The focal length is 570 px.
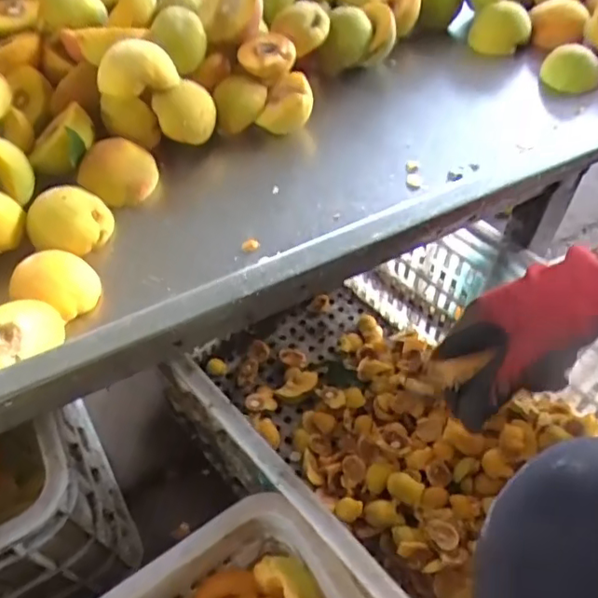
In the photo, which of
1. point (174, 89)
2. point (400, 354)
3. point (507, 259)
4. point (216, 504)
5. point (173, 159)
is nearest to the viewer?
point (174, 89)

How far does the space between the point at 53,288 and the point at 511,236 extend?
46.8 cm

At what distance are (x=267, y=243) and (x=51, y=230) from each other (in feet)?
0.541

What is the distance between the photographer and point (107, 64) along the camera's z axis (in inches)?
17.56

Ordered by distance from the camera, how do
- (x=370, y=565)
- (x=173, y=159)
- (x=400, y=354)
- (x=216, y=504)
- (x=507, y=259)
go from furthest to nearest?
(x=400, y=354) → (x=216, y=504) → (x=507, y=259) → (x=173, y=159) → (x=370, y=565)

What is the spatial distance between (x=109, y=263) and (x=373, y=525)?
44.8 centimetres

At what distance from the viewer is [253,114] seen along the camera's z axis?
0.507 metres

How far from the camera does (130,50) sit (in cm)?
42.9

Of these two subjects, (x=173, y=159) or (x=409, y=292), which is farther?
(x=409, y=292)

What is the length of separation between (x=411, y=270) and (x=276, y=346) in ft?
0.744

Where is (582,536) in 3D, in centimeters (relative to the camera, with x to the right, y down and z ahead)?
(11.7, 9.8, 23.4)

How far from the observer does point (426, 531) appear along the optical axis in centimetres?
64.7

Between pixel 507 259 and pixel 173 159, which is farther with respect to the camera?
pixel 507 259

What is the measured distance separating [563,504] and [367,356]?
1.924 feet

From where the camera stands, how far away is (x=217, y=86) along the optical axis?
0.510m

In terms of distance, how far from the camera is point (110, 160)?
46.1 cm

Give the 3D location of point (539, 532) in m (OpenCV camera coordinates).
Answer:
(0.102, 0.099, 0.240)

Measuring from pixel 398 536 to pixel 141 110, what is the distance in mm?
524

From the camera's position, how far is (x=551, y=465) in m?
0.248

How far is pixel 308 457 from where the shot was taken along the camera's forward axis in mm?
735

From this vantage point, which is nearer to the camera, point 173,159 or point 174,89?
point 174,89

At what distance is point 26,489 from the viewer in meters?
0.520

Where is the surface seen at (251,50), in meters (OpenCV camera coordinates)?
(-0.041, -0.218, 0.498)
